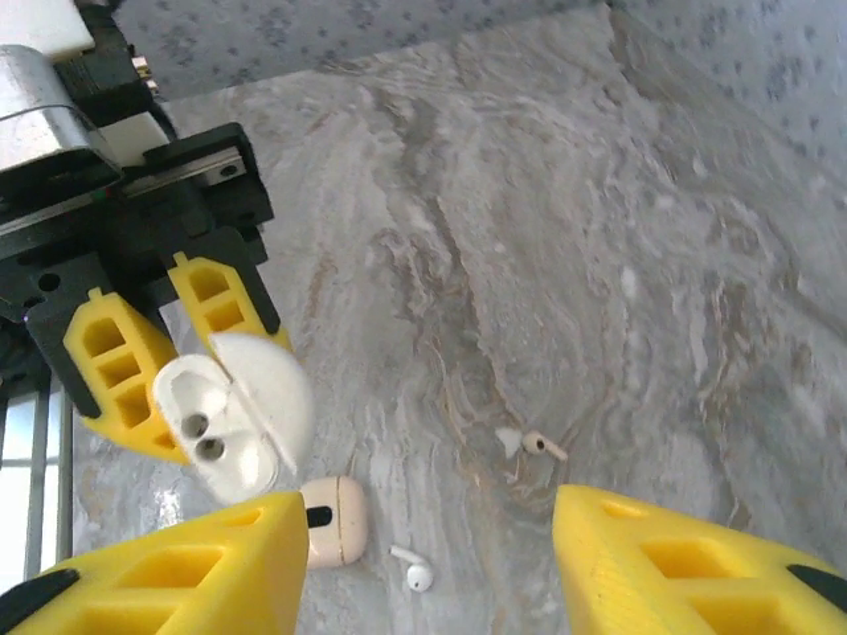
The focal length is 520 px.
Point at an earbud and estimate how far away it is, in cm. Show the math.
Pixel: (418, 576)
Endpoints: (403, 547), (426, 589)
Apparent size = sqrt((426 - 403)^2 + (589 - 547)^2) = 48 px
Real size: about 2.7 cm
Depth = focal length * real size / apparent size = 520 * 2.7 / 48 = 29.2 cm
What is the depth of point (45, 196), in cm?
13.9
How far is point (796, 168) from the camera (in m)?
0.517
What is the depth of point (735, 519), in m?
0.328
